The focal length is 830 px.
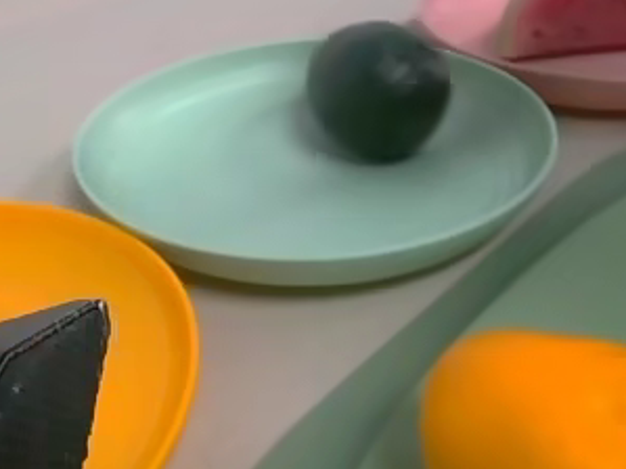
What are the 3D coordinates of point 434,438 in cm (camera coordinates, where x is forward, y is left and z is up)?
(15.8, -2.3, -3.9)

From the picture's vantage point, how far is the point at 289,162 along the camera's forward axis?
34.1 cm

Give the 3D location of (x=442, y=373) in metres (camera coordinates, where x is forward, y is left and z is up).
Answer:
(0.166, -0.026, -0.028)

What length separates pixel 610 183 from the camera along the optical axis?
0.310 m

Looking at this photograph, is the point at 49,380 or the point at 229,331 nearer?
the point at 49,380

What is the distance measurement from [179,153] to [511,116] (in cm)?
13.9

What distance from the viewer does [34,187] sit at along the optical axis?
336mm

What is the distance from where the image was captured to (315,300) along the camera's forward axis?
266 millimetres

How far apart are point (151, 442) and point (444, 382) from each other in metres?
0.081

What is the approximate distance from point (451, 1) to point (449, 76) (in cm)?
12.8

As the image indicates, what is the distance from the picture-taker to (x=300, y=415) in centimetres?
22.0

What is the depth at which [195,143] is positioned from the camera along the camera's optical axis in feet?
1.171

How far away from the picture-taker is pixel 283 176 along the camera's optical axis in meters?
0.331

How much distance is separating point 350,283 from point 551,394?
112 millimetres

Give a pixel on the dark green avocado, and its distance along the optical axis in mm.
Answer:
[379, 91], 322 mm

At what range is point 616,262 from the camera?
265mm

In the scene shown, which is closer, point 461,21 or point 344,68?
point 344,68

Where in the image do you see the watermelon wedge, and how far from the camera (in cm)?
[614,5], 38.7 cm
